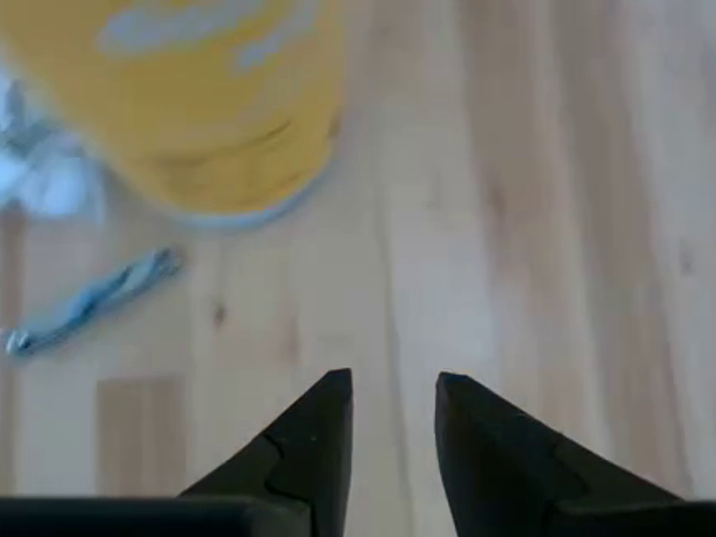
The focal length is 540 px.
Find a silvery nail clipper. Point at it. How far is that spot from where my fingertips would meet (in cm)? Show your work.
Where the fingertips would meet: at (394, 389), depth: about 10.9 cm
Silvery nail clipper: at (115, 289), depth: about 23.7 cm
Forward = object depth - fingertip depth = 23.7 - 10.9 = 12.8 cm
Right of the fingertips: about -11.2 cm
Down from the fingertips: about -2.2 cm
Straight-line distance = sqrt(forward^2 + right^2 + down^2) = sqrt(12.8^2 + (-11.2)^2 + (-2.2)^2) = 17.1 cm
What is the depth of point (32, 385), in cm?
23.3
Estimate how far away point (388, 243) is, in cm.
24.6
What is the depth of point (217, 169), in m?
0.19
